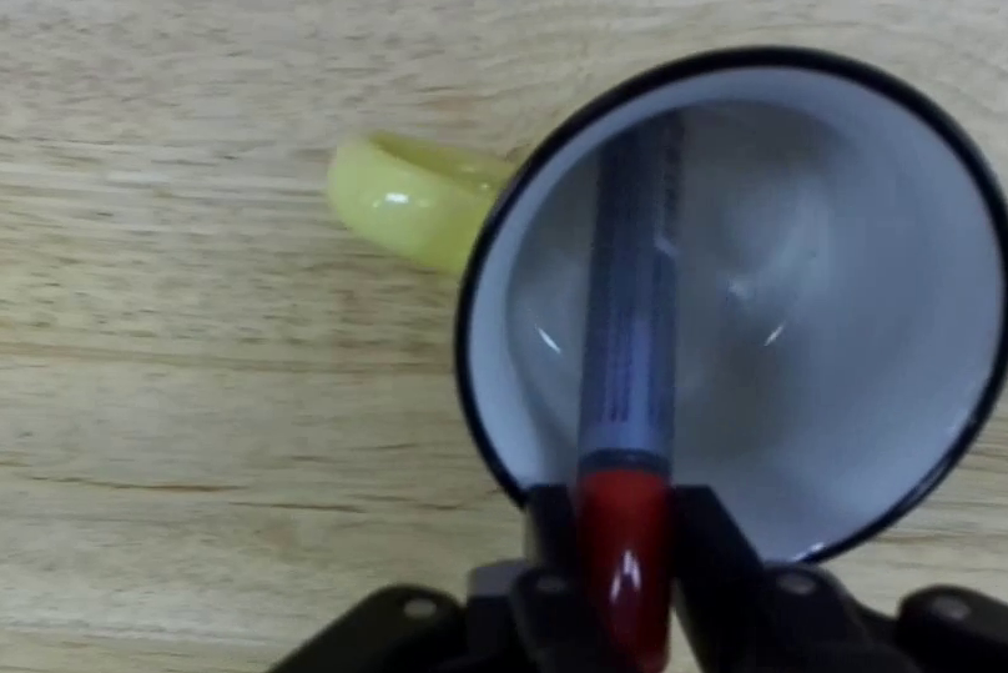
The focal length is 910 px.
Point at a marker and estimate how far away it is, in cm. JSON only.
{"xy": [629, 325], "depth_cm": 17.4}
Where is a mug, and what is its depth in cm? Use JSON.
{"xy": [907, 387], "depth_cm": 17.6}
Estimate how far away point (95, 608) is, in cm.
29.1
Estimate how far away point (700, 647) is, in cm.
15.0
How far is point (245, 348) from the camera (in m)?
0.255
